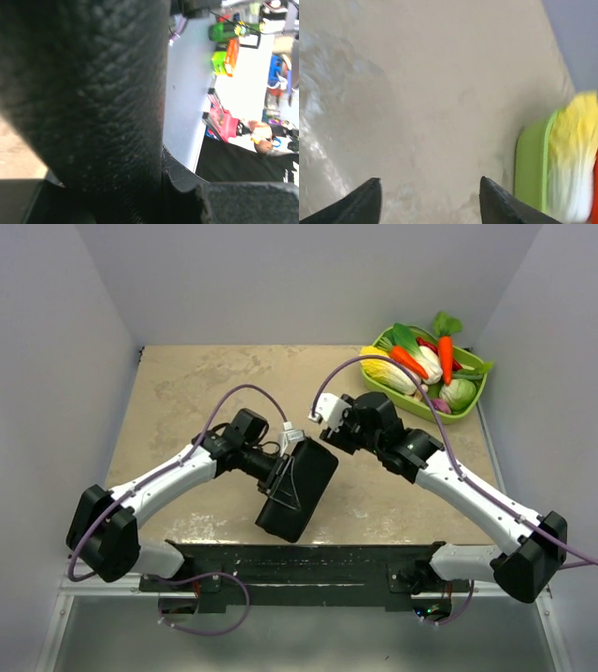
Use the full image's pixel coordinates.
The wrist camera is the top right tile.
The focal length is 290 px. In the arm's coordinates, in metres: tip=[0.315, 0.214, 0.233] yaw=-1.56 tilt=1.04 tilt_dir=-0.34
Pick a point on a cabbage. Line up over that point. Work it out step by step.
Cabbage: at (572, 159)
Going straight down, the gripper lands at: (337, 174)
Error right in the image ≈ 0.326 m
Error up in the image ≈ 0.020 m
Image right, in the arm's axes = (cos(yaw), sin(yaw)) = (cos(-1.56), sin(-1.56)) = (0.011, -1.000)
Image up, in the arm's axes = (-sin(yaw), cos(yaw)) = (1.000, 0.011)
Move = error right * image right + error up * image up = 0.326 * (0.011, -1.000) + 0.020 * (1.000, 0.011) = (0.024, -0.326) m
Target = tip + move = (0.315, 0.214) + (0.024, -0.326) = (0.339, -0.112) m
Length of the move = sqrt(0.024^2 + (-0.326)^2) = 0.327 m
Lined up already (within 0.02 m)? 0.327 >= 0.02, so no
